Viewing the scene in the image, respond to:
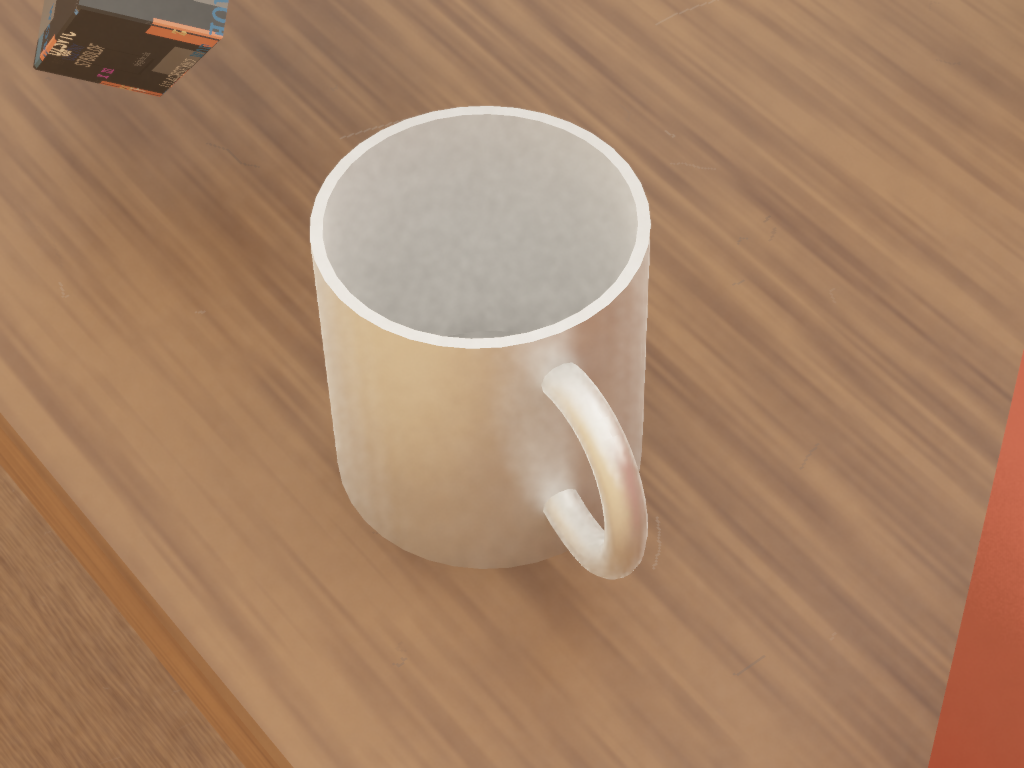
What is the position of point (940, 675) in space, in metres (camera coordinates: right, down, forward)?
(0.105, 0.071, 0.551)

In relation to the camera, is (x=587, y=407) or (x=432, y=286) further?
(x=432, y=286)

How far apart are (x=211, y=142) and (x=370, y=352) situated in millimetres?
177

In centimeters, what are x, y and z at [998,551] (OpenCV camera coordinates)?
(7.8, 2.7, 36.2)

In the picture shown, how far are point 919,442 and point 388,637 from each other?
15.1 cm

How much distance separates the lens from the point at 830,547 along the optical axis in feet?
1.892

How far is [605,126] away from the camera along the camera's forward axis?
2.234ft

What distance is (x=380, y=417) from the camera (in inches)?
21.34

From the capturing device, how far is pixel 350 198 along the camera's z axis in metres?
0.557

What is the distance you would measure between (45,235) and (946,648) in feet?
0.930

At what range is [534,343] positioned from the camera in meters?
0.512

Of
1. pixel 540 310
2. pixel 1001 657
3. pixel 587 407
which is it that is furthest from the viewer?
pixel 540 310

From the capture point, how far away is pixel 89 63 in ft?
2.114

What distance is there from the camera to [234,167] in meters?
0.672

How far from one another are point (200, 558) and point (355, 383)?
72 mm

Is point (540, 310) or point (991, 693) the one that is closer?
point (991, 693)

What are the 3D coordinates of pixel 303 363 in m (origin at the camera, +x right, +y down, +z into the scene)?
(-0.057, -0.006, 0.621)

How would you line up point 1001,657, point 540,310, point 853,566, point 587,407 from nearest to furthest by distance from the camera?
point 1001,657 → point 587,407 → point 853,566 → point 540,310

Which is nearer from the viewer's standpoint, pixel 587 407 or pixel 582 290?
pixel 587 407

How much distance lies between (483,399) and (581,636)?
73 mm

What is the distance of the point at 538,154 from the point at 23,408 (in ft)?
0.524

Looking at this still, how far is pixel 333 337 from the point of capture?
0.539 metres

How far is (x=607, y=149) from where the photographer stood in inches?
21.74
